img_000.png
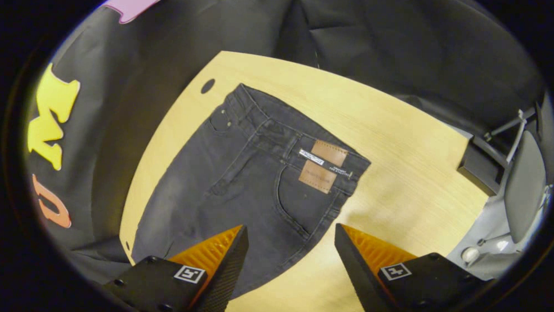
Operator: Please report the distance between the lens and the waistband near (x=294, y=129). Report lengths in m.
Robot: 0.235 m
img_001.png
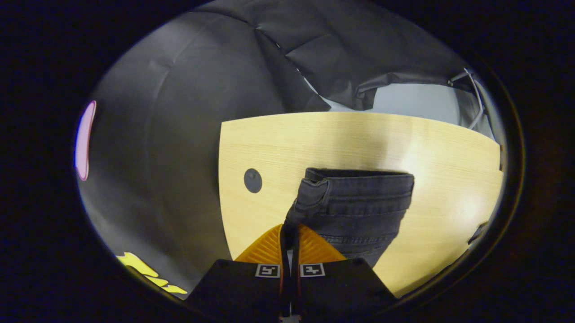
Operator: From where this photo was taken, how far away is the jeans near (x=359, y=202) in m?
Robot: 0.160 m
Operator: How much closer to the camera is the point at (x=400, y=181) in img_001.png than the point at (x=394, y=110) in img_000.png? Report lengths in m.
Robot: 0.054 m
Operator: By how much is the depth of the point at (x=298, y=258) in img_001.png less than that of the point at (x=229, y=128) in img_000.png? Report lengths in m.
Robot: 0.222 m
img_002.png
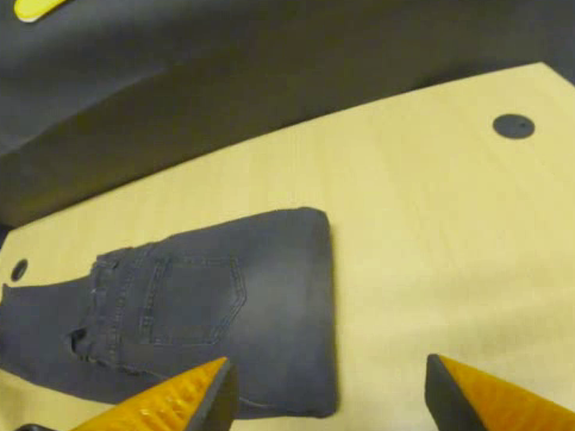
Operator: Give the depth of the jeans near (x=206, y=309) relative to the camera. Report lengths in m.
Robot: 0.344 m
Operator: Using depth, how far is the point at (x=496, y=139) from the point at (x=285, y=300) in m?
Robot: 0.321 m
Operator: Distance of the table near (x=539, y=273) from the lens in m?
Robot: 0.278 m
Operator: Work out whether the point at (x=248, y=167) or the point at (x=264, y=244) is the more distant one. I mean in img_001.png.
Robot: The point at (x=248, y=167)
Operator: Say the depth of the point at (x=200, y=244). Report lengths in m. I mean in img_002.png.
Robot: 0.402 m
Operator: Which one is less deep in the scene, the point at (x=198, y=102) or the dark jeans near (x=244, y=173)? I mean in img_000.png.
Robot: The dark jeans near (x=244, y=173)
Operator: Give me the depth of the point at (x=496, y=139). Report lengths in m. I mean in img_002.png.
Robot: 0.399 m
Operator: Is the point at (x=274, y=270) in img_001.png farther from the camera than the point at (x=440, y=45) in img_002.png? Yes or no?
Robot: No
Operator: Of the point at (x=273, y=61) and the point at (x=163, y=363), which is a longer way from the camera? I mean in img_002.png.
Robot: The point at (x=273, y=61)
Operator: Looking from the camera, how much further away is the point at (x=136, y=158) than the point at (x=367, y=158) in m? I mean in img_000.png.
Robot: 0.321 m
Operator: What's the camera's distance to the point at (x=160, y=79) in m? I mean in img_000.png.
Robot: 0.420 m
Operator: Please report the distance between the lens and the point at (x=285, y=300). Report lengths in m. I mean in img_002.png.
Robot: 0.326 m
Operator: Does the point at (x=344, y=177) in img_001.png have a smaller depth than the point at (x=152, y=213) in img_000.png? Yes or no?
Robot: Yes
